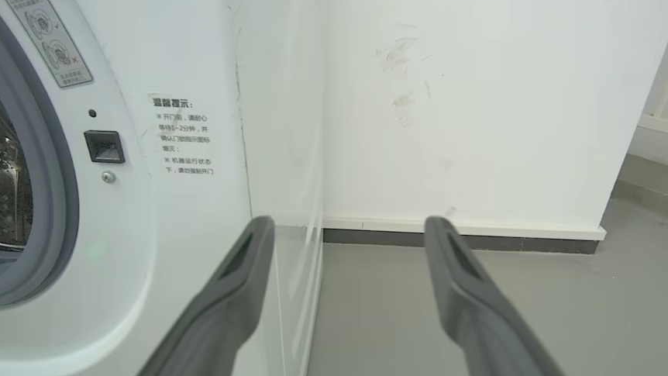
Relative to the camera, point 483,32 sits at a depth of 757 mm.
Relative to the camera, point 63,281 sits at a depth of 326 mm.
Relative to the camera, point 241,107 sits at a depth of 227 mm.
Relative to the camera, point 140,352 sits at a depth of 329 mm.
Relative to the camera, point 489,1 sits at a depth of 733 mm.
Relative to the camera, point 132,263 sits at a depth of 304 mm.
